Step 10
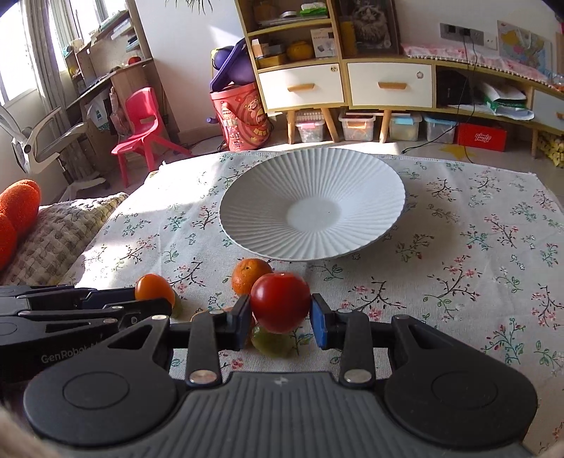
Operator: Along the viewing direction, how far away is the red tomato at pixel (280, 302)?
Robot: roughly 130 mm
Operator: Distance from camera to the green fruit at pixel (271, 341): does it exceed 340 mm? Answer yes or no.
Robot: no
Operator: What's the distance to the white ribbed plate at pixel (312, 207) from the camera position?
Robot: roughly 325 mm
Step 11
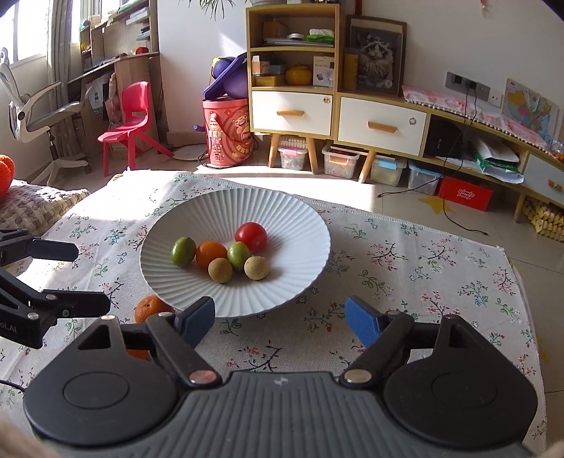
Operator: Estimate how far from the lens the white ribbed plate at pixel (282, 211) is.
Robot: roughly 339 mm
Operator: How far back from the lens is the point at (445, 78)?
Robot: roughly 904 mm
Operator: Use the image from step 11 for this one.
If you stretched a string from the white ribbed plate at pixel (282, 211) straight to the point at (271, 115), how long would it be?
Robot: roughly 912 mm
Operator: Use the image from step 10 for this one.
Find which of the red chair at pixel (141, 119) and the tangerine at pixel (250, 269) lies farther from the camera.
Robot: the red chair
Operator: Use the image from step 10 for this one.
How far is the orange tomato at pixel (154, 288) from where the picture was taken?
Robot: roughly 173 mm
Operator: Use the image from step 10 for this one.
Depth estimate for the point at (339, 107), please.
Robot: roughly 1104 mm
